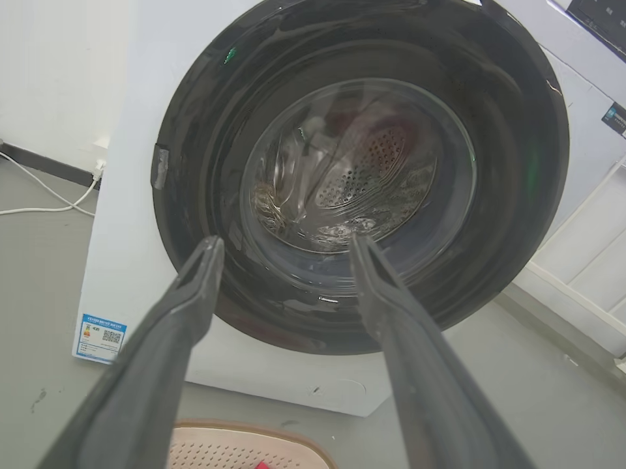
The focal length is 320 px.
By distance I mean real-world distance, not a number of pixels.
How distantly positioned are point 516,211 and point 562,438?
39.96 inches

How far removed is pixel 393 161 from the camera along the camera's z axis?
44.0 cm

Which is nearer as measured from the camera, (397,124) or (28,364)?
(397,124)

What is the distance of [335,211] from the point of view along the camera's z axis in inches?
19.11

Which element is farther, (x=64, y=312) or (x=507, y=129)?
(x=64, y=312)

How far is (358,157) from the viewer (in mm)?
438

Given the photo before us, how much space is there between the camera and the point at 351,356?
607 mm

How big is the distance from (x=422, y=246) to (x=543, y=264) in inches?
58.95

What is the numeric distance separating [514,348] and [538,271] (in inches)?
20.03

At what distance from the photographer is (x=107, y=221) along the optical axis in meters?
0.406

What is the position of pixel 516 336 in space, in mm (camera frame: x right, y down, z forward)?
(895, 449, 1447)

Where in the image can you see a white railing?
(607,316)

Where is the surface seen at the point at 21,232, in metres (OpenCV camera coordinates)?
(-0.719, -0.003, 0.728)

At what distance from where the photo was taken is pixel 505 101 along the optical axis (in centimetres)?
35.9

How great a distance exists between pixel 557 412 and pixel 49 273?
1.566 meters

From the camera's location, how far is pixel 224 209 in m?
0.410

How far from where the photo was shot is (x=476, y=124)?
0.377m

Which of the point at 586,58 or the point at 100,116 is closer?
the point at 586,58
